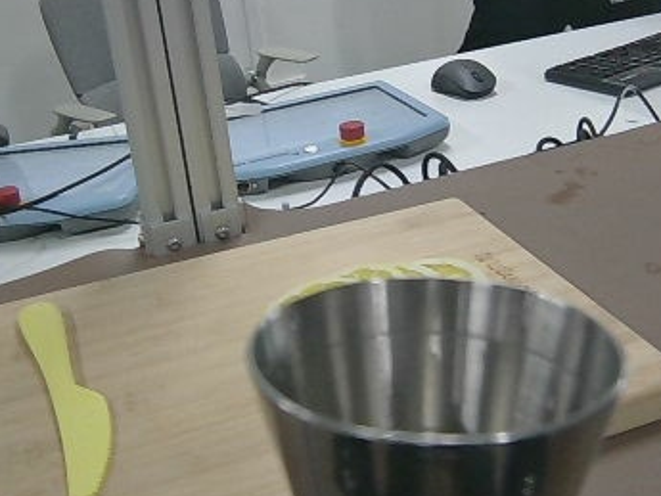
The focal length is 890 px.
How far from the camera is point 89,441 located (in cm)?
39.2

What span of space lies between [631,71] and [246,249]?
2.592 feet

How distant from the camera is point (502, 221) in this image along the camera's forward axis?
59.5 centimetres

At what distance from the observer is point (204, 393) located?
16.56 inches

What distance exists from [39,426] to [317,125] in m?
0.693

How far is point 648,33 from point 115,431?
122.8cm

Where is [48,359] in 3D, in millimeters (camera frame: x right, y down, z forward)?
(-140, 55, 455)

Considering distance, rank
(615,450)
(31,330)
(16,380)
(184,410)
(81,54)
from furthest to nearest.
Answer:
(81,54), (31,330), (16,380), (184,410), (615,450)

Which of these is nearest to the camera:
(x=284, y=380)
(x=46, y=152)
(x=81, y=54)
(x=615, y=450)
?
(x=284, y=380)

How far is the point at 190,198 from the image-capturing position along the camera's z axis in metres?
0.581

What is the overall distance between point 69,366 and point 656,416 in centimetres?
27.5

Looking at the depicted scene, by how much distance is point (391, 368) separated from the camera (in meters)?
0.144

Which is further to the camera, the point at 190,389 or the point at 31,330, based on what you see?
the point at 31,330

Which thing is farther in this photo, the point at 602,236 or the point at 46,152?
the point at 46,152

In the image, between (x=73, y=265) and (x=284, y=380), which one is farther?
(x=73, y=265)

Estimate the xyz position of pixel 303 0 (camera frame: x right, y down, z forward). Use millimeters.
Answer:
(-79, -724, 2565)

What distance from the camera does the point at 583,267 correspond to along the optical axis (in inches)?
20.69

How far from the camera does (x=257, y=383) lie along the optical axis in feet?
0.371

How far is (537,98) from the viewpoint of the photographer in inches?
45.36

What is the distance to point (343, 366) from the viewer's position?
14.0 cm

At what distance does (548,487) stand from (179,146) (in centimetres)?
48.1

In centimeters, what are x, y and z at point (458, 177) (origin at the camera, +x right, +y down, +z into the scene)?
(9.8, -5.4, 67.3)
